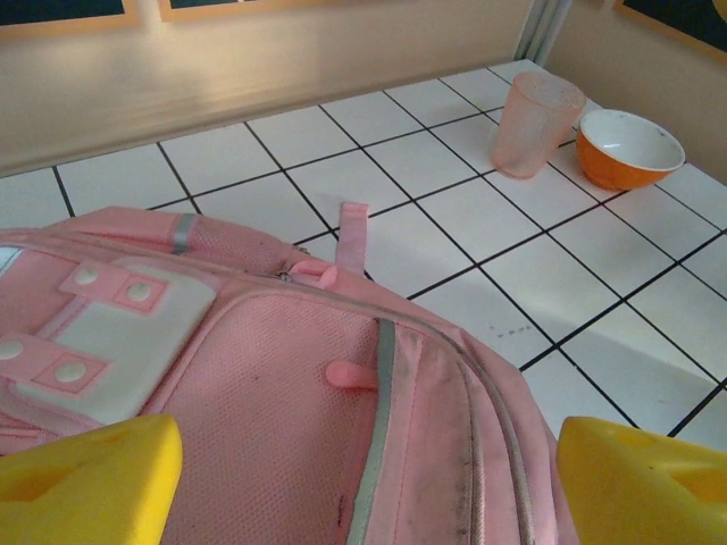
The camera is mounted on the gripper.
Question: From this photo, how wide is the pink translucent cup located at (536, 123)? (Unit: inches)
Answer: 2.9in

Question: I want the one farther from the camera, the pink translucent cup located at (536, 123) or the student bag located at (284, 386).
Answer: the pink translucent cup

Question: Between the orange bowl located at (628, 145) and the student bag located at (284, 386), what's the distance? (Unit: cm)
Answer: 53.0cm

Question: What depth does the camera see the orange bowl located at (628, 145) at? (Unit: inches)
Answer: 21.3in

